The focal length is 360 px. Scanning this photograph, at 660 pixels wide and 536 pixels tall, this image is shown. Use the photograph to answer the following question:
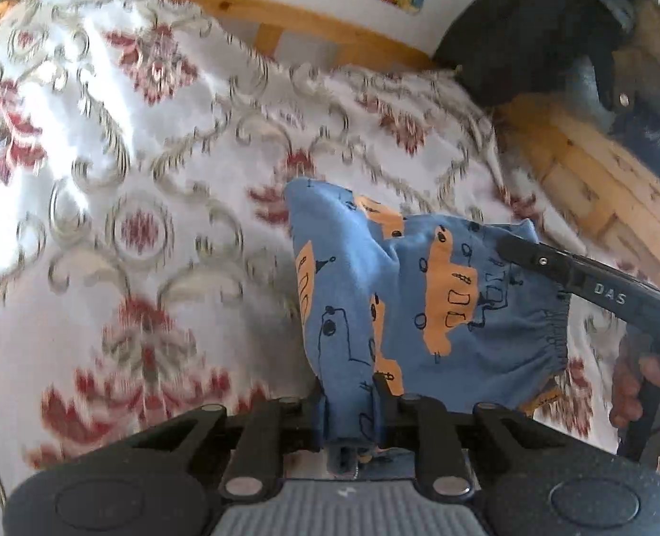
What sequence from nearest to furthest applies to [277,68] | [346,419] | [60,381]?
[346,419]
[60,381]
[277,68]

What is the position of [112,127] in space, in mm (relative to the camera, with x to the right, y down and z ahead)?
(-228, -151, 295)

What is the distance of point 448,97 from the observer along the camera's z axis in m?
0.60

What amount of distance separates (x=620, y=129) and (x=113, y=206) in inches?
30.51

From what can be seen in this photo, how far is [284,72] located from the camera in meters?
0.44

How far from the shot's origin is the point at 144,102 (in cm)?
33.0

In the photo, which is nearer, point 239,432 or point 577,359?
point 239,432

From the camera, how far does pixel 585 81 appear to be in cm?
47.1

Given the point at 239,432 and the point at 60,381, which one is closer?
the point at 239,432

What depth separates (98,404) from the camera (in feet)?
0.53

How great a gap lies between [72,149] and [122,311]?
19.1cm

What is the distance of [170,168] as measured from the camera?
1.080 feet

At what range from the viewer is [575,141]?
56.0 centimetres

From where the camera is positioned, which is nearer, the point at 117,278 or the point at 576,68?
the point at 117,278

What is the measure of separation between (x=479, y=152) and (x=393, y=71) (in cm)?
34.0

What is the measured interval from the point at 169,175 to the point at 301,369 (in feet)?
0.77

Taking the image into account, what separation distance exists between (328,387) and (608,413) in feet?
1.23

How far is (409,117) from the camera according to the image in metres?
0.52

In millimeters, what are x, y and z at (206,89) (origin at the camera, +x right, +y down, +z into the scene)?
(-153, -220, 371)

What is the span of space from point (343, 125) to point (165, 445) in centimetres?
47.5

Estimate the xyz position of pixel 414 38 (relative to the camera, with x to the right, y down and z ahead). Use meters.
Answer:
(0.198, -0.579, 0.724)

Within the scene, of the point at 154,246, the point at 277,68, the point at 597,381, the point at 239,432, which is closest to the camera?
the point at 239,432

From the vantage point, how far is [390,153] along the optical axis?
1.632 feet
